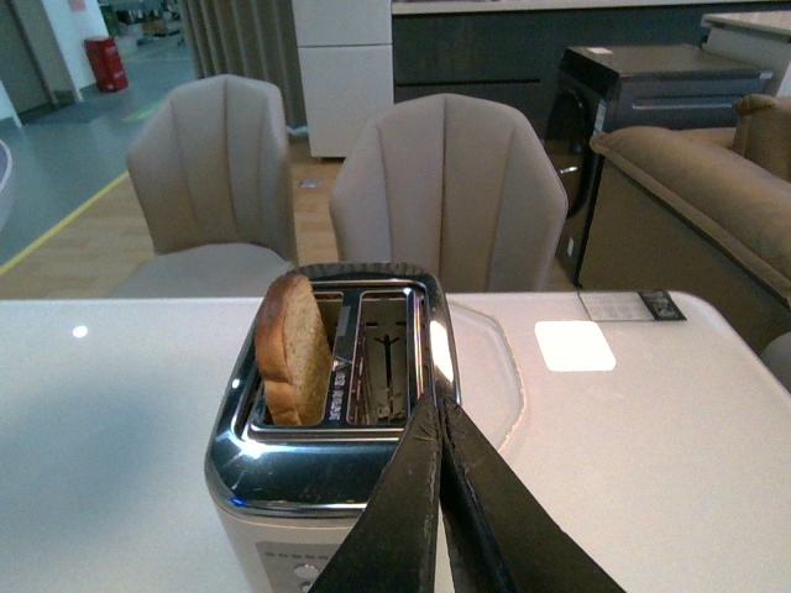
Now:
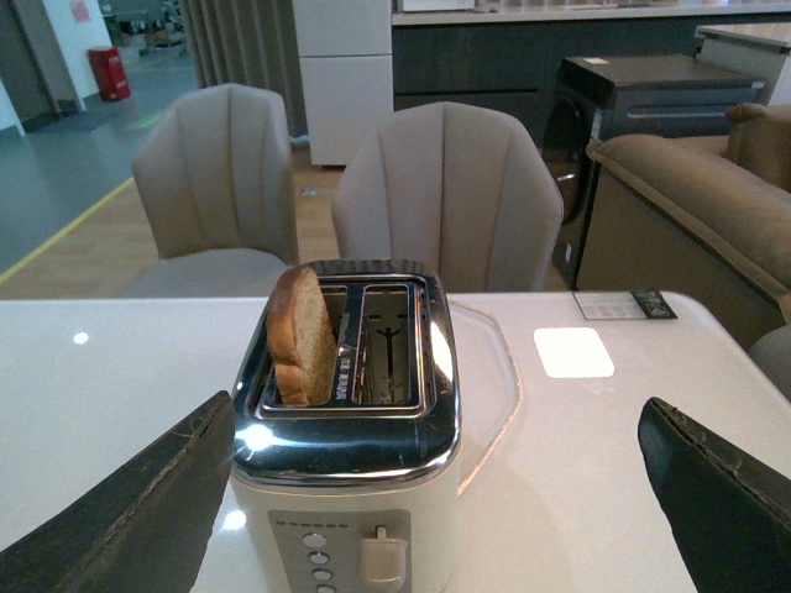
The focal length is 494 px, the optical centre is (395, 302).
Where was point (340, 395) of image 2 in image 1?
[334, 415]
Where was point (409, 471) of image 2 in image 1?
hidden
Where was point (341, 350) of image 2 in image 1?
[336, 363]
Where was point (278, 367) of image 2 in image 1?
[268, 384]
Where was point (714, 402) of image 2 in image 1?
[726, 408]
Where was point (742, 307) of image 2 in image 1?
[749, 304]
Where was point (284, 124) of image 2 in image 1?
[282, 116]
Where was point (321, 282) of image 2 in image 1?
[315, 288]
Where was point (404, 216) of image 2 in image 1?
[404, 212]
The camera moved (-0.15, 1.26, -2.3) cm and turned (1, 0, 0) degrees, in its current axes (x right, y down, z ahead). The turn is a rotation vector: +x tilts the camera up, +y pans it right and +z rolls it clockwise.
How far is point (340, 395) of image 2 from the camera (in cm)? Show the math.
In image 1: (334, 415)
Lens distortion: small
Without the rotation = (334, 415) rotated by (-1, 0, 0) degrees = (334, 424)
Shift in y = 424 - 395 = 29 px
Pixels from centre = 424 - 302 = 122 px
Depth = (focal length * move down - pixels from centre * move ahead) / shift = (494 * 1.26 - 122 * (-2.3)) / 29 = (622.44 - (-280.6)) / 29 = 903.04 / 29 = 31.1 cm
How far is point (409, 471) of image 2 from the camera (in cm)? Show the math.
In image 1: hidden, so can't triangulate
Depth ≈ 27.7 cm
